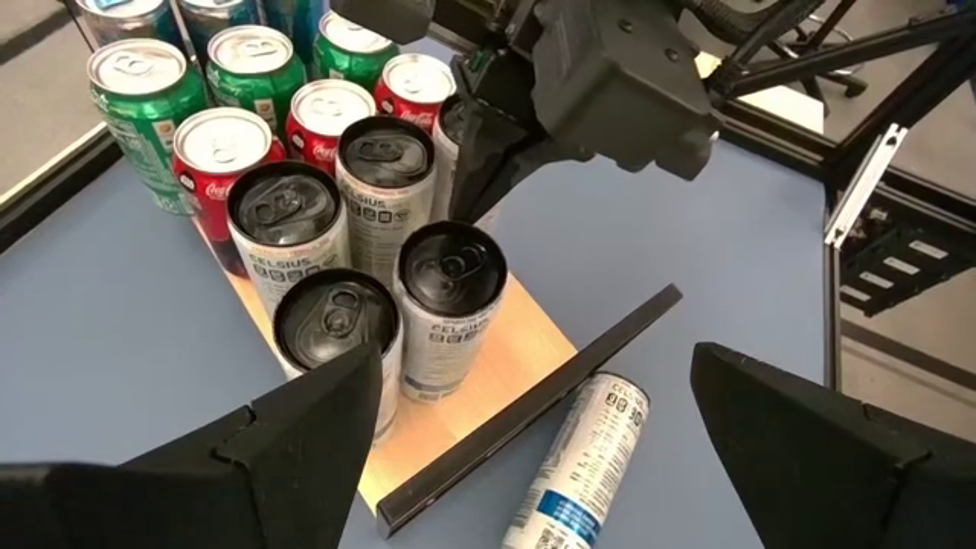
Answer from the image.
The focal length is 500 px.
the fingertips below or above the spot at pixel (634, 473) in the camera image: Above
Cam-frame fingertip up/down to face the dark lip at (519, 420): Down
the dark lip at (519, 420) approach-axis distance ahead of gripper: 10 centimetres
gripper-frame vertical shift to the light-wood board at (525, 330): Down: 13 centimetres
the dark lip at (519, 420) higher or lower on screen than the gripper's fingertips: Lower
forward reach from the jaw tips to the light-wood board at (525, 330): 28 centimetres
